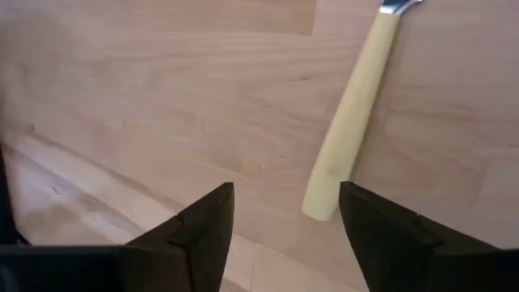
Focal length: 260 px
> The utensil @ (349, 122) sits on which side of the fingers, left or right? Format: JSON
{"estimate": "right"}
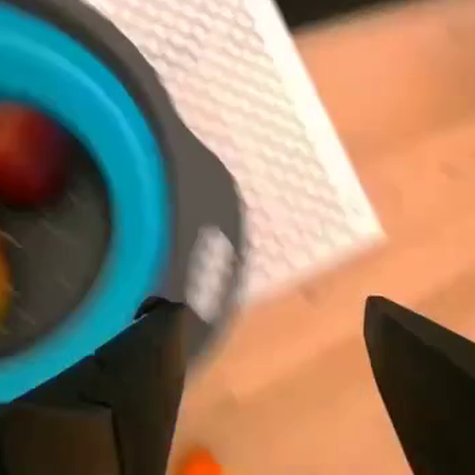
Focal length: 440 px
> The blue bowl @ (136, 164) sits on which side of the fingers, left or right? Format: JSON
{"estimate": "left"}
